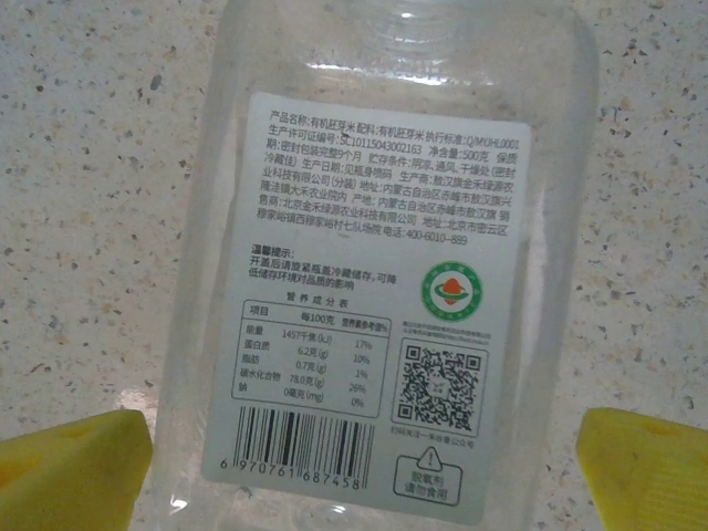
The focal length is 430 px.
Q1. I need the length of the label at 377,231. (in centimeters) No need to be exact. Leave out the unit.
A1. 8

Q2. Let me know whether the label at 377,231 exceeds 2.7 centimetres in width. Answer yes or no.
A2. Yes.

Q3. Quick one: depth of the label at 377,231 (centimeters)? No need to be exact. Leave out the unit.
A3. 9

